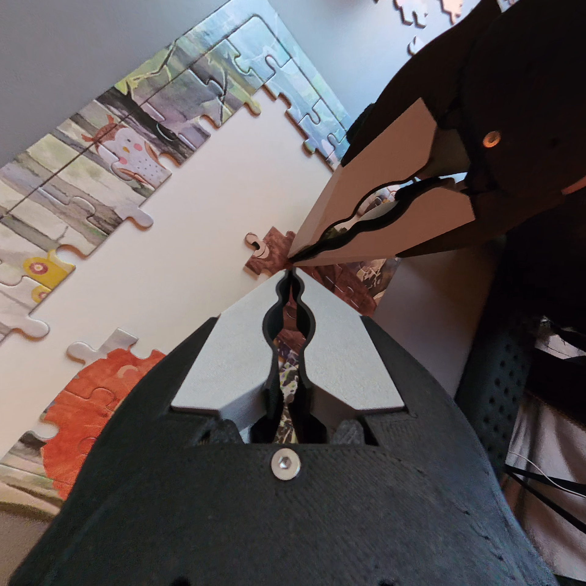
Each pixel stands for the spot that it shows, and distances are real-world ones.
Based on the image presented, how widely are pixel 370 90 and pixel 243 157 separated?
14.0 centimetres

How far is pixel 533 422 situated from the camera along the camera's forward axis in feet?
1.111

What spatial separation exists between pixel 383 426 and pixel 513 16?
0.464 feet

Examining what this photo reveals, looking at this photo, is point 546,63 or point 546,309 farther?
point 546,309

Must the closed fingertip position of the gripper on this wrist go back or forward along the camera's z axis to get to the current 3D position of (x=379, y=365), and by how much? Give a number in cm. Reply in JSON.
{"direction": "back", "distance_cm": 7.7}

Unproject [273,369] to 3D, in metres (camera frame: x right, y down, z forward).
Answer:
(-0.006, 0.023, 0.075)

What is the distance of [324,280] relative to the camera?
0.185 m

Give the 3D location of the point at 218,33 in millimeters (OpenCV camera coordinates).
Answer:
(-46, -158, 150)

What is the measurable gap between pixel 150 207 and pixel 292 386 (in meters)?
0.141

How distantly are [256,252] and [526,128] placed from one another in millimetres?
139

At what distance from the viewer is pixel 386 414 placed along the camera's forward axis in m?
0.063

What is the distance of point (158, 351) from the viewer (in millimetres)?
133

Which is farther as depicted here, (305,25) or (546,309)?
(546,309)

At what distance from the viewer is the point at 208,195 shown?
0.147 meters

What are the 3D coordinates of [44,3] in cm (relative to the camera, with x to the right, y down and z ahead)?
(-11.4, -13.3, 11.3)

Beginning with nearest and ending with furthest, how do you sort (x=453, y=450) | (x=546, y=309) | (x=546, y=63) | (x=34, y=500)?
(x=453, y=450) → (x=546, y=63) → (x=34, y=500) → (x=546, y=309)

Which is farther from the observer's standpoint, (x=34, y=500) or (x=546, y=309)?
(x=546, y=309)

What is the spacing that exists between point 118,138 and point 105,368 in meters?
0.117

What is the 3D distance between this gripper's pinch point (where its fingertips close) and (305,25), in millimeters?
184

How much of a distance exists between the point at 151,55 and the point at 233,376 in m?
0.175

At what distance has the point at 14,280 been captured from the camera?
107mm

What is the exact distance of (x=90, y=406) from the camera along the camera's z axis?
0.391 feet

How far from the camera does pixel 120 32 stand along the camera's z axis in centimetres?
12.6

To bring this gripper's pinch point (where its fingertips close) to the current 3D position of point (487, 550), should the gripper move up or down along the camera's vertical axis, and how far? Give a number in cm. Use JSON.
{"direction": "down", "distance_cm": 5.6}

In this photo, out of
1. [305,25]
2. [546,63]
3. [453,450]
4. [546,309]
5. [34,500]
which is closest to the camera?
[453,450]

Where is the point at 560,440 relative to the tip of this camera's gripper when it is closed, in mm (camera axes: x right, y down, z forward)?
(343, 203, 162)

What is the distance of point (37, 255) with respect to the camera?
0.111m
